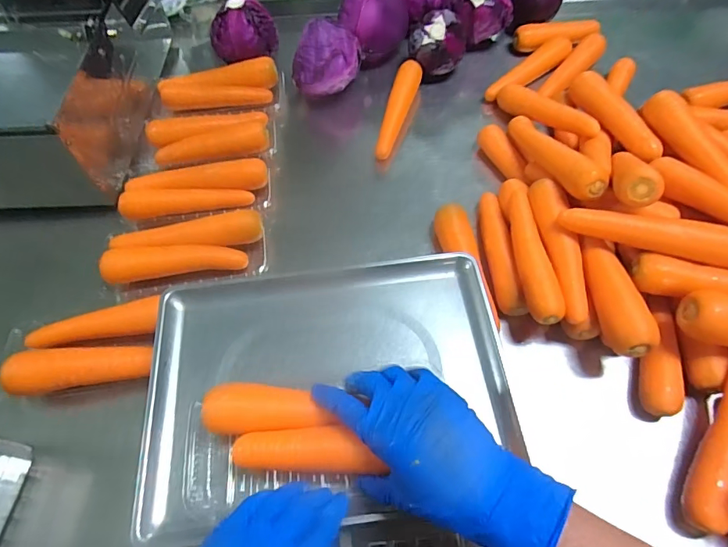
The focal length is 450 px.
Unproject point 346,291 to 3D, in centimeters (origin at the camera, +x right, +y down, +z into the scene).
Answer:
(-1.9, 2.0, 49.1)

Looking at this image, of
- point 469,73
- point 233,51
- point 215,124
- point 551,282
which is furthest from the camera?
point 469,73

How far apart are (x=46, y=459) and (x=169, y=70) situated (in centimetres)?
78.0

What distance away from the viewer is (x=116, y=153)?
0.77 meters

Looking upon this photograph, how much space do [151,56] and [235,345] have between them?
27.38 inches

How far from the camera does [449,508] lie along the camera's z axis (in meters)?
0.30

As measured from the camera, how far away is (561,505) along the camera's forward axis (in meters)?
0.27

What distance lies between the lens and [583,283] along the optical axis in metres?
0.54

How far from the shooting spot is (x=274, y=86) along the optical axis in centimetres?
85.1

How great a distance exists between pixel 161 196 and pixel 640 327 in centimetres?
65.7

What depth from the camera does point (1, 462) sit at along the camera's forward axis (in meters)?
0.46

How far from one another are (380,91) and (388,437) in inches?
31.31

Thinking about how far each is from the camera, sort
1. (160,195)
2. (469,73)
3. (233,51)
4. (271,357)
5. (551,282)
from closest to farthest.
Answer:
(271,357) → (551,282) → (160,195) → (233,51) → (469,73)

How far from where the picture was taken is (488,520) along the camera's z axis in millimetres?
285

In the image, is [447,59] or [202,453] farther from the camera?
[447,59]

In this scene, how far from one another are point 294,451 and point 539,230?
411 millimetres

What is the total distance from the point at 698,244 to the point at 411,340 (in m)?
0.34

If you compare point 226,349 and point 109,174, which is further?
point 109,174

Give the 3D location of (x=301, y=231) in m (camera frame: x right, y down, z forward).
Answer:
(-0.097, -0.065, 0.701)

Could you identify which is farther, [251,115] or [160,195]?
[251,115]

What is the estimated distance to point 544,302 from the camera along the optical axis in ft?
1.70

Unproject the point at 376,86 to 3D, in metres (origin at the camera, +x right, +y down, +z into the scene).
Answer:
(0.025, -0.390, 0.935)

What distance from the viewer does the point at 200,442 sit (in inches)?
15.78
